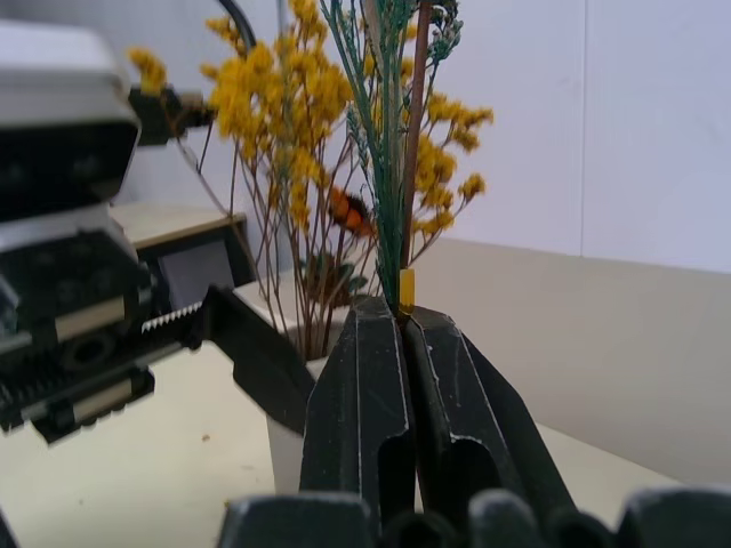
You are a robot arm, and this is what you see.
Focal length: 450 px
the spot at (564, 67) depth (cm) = 59.2
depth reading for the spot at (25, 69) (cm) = 10.2
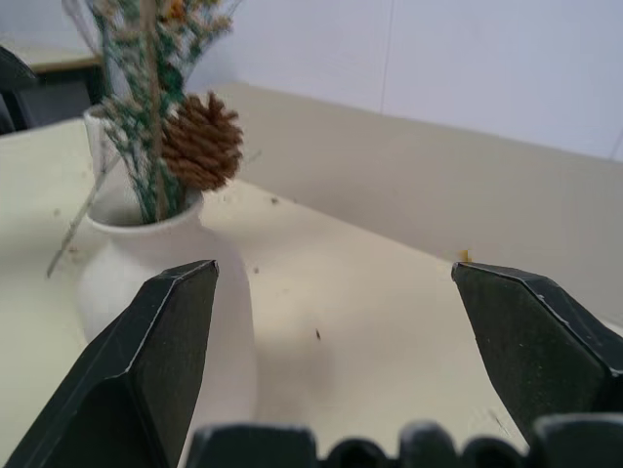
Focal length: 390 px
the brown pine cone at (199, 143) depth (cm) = 15.6
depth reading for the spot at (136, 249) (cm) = 15.8
